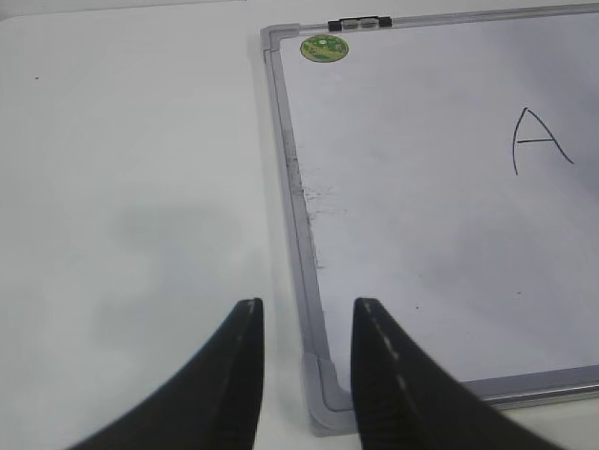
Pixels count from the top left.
Question: camera to the spot at pixel (x=293, y=55) distance pls
I need it in centimeters. Use a full sentence.
Answer: The spot at pixel (x=293, y=55) lies at roughly 52.2 cm from the camera.

Question: Identify the one closer to the camera: the spot at pixel (x=148, y=211) or the spot at pixel (x=37, y=310). Use a full sentence.
Answer: Between the spot at pixel (x=148, y=211) and the spot at pixel (x=37, y=310), the one closer to the camera is the spot at pixel (x=37, y=310).

Question: Compare the depth of the spot at pixel (x=58, y=20) and the spot at pixel (x=399, y=156). Which is farther? Use a full sentence.
Answer: Of the pair the spot at pixel (x=58, y=20) and the spot at pixel (x=399, y=156), the one farther out is the spot at pixel (x=58, y=20).

Question: Could you estimate how far the spot at pixel (x=234, y=432) is from the camera? I need it in centimeters. Use a full sentence.
Answer: The spot at pixel (x=234, y=432) sits 7.9 cm from the camera.

Question: From where this photo was taken, how far away is the spot at pixel (x=373, y=264)? I need it in centimeters. Use a full sentence.
Answer: The z-distance from the camera to the spot at pixel (x=373, y=264) is 36.0 cm.

Question: Give me the direct distance from the spot at pixel (x=148, y=211) to the spot at pixel (x=373, y=264). I need it in centimeters. Use a full sentence.
Answer: The direct distance between the spot at pixel (x=148, y=211) and the spot at pixel (x=373, y=264) works out to 19.2 cm.

